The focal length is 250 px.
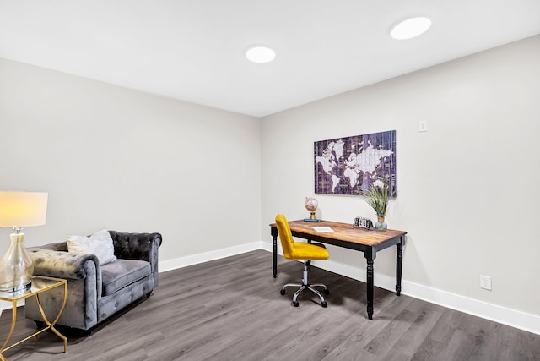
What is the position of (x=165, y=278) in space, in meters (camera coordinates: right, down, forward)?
(-1.37, 1.29, 3.31)

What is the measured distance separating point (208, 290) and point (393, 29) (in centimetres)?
317

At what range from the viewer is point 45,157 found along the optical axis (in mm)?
2711

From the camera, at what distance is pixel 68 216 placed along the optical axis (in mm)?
2832

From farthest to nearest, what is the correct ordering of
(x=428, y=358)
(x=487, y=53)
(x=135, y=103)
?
(x=135, y=103)
(x=487, y=53)
(x=428, y=358)

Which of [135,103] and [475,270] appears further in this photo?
[135,103]

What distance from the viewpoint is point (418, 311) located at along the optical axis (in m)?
2.45

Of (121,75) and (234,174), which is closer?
(121,75)

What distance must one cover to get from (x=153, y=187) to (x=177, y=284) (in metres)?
1.34

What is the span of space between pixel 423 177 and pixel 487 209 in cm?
60

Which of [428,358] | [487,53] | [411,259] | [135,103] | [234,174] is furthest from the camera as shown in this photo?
[234,174]

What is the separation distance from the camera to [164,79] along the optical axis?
2.98 m

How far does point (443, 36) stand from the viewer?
83.4 inches

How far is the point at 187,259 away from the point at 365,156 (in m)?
2.93

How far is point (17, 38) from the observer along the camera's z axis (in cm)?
214

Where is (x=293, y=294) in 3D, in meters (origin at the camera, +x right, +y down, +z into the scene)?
(0.26, 1.28, 2.84)

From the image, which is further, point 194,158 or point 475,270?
point 194,158

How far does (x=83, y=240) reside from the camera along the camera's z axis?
2447mm

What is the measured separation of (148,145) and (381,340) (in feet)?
11.2

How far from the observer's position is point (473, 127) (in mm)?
2402

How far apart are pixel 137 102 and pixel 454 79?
12.2 ft

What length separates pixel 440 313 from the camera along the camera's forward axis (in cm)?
242

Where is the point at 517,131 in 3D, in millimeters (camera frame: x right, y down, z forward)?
(2143, -424, 2180)
